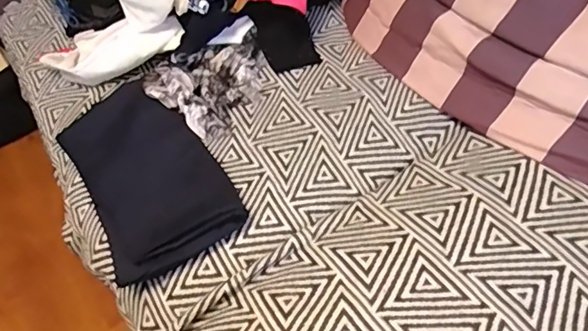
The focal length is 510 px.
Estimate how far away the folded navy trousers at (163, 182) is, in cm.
81.0
